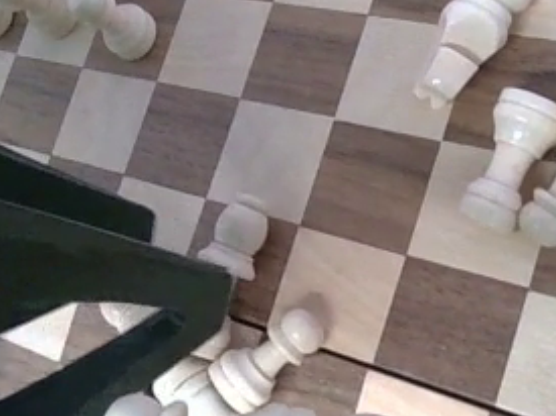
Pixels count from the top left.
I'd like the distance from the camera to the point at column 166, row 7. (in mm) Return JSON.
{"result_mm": 246}
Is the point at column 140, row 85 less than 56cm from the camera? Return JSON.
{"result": true}
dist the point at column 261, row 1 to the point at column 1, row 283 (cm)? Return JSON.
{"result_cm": 13.6}
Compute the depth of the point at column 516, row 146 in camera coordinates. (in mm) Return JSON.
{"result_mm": 174}
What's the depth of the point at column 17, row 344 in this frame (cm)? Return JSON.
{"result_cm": 24.2}
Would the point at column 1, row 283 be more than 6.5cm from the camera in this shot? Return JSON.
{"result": true}
